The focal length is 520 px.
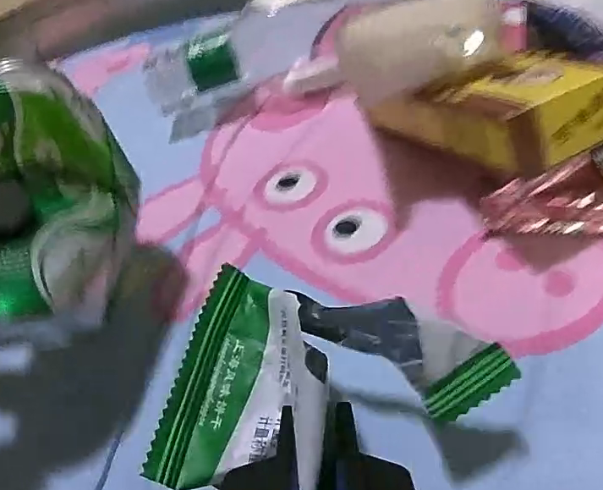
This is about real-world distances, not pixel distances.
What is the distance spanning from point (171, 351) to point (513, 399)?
0.12m

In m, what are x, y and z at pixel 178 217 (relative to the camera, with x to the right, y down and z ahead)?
(-0.059, -0.014, 0.247)

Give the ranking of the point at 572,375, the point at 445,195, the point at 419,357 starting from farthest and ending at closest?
the point at 445,195, the point at 572,375, the point at 419,357

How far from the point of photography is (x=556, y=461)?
12.0 cm

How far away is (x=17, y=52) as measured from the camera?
2.556ft

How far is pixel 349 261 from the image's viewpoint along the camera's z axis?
0.20m

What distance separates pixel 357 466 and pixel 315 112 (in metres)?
0.23

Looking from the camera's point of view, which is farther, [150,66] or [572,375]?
[150,66]

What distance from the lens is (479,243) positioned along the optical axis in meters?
0.18

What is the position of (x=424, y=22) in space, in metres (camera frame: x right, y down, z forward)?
(0.044, -0.081, 0.173)

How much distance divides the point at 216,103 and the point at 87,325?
0.21m

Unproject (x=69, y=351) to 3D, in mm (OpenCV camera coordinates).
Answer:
(-99, 43, 203)

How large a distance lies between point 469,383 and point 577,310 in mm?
67

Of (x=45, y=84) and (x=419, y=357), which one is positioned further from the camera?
(x=45, y=84)

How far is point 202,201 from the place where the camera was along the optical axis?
25.1 cm

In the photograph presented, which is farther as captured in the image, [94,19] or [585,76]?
[94,19]

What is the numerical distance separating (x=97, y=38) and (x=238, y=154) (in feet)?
2.17

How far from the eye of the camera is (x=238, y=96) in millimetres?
334

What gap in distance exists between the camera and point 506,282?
168 millimetres

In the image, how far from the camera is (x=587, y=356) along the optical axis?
0.14 metres

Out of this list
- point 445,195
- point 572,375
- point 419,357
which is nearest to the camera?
point 419,357

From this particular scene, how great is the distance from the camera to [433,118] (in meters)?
0.19

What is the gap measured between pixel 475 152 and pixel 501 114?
2.4 cm
